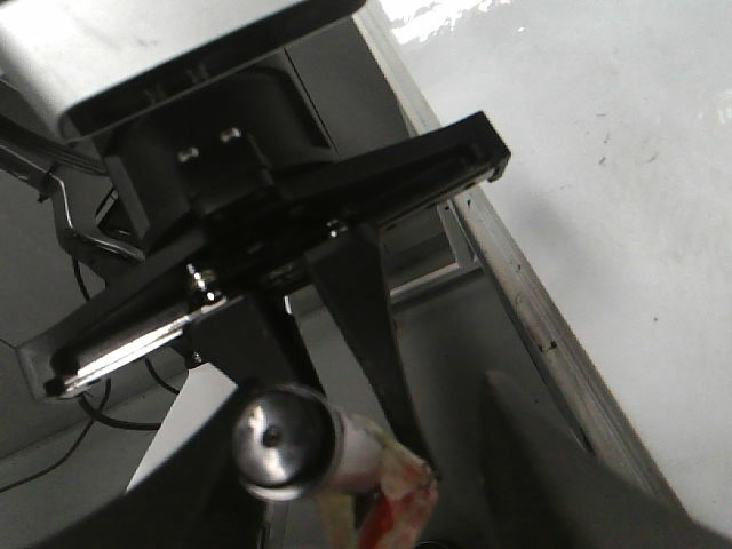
Question: Please report the distance between the lens and the surface at column 429, row 510. [centimetres]
Answer: approx. 11.9 centimeters

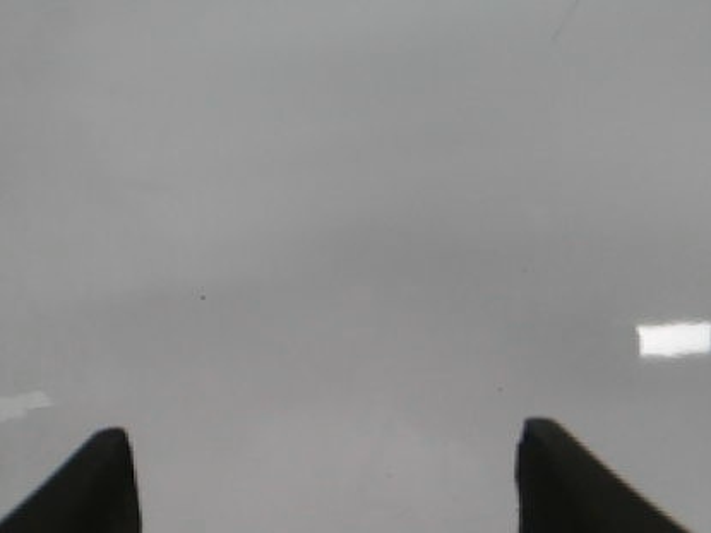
Question: Please report the distance between the lens and the surface at column 672, row 485. [centimetres]
Answer: approx. 25.8 centimeters

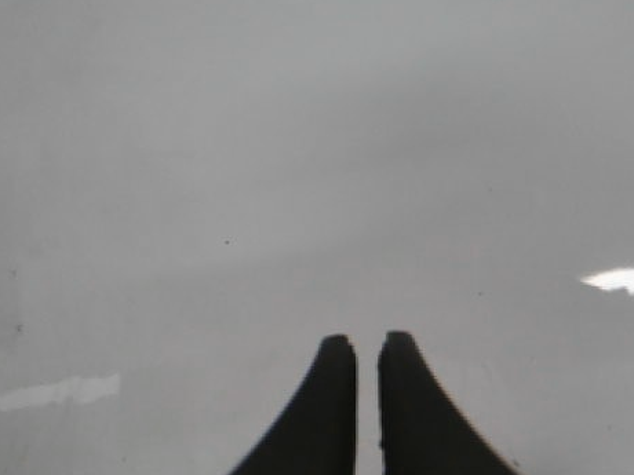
Question: Please report the distance between the lens and the surface at column 554, row 386. [centimetres]
Answer: approx. 24.0 centimeters

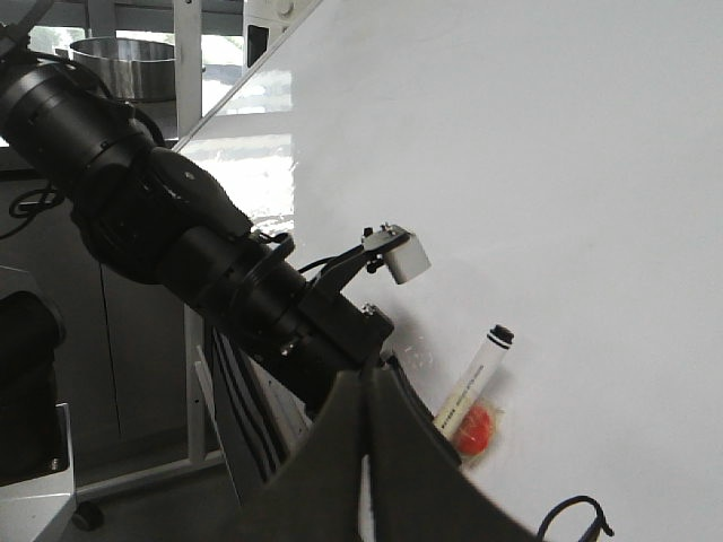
Question: Please report the distance between the lens and the surface at column 168, row 189. [centimetres]
Answer: approx. 29.8 centimeters

